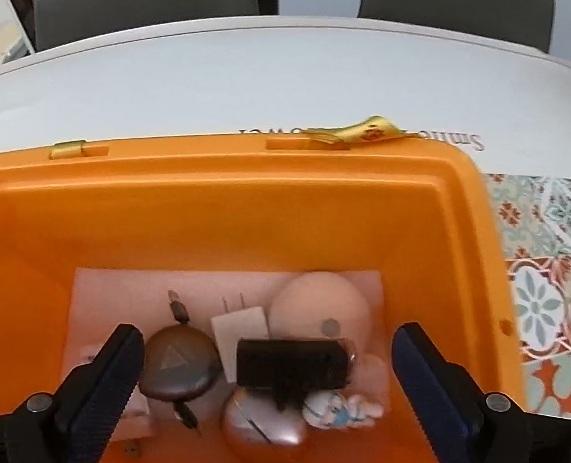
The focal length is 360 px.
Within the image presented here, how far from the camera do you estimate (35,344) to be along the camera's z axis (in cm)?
20.9

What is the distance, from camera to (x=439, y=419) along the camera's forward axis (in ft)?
0.257

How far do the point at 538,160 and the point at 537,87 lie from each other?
17.5cm

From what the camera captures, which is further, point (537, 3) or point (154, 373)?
point (537, 3)

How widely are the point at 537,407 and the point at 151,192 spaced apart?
1.139 feet

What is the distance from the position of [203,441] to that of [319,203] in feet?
0.590

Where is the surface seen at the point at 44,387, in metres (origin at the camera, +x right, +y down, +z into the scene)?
(-0.181, 0.120, 0.212)

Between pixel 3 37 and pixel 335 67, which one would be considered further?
pixel 3 37

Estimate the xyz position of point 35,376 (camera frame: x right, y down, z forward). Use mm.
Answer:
(-181, 107, 204)

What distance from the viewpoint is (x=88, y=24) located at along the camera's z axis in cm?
45.7

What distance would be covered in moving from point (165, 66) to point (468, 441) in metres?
0.485

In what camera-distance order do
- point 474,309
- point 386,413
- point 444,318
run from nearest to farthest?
point 474,309 → point 444,318 → point 386,413

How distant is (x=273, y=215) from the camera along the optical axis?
0.666ft

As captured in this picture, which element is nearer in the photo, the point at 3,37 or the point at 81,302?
the point at 81,302

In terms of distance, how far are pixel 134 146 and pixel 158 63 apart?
0.327m

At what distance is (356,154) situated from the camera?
0.168 m

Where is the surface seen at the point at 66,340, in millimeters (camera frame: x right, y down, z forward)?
(-177, 89, 247)

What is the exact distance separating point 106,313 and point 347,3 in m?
0.963

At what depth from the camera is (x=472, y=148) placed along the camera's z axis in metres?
0.364

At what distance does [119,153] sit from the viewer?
16.6cm

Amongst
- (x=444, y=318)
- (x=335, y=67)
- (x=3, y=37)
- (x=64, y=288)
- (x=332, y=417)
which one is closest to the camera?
(x=444, y=318)

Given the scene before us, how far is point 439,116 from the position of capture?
1.262 ft

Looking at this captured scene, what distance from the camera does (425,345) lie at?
0.097 metres
